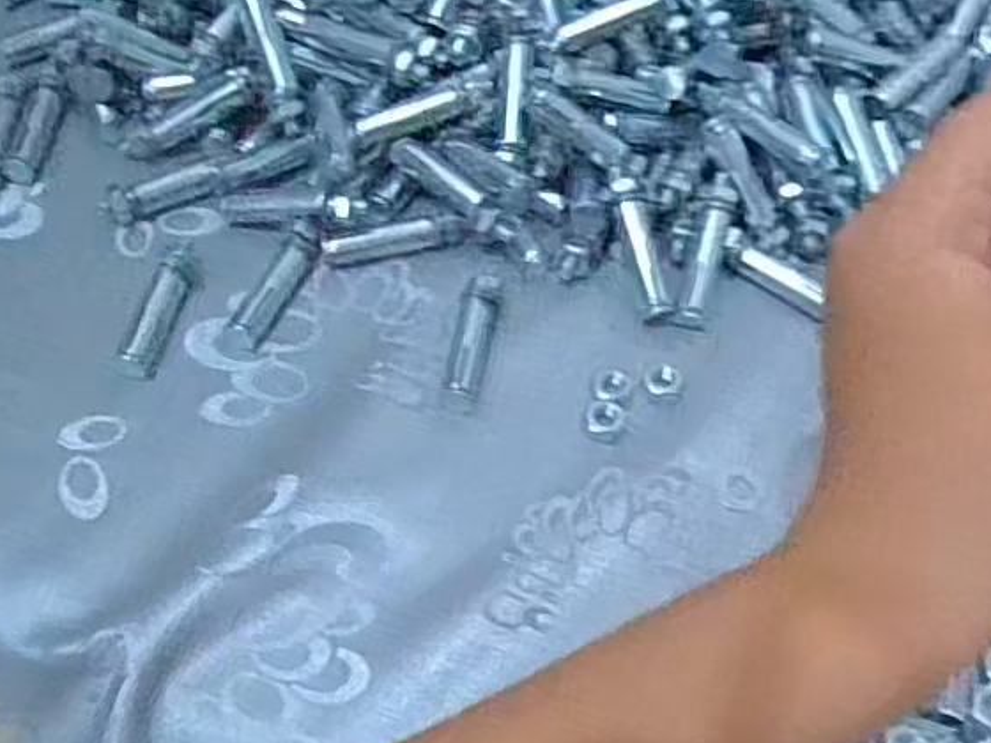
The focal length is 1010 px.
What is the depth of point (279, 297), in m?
0.356
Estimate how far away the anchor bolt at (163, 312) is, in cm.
35.2
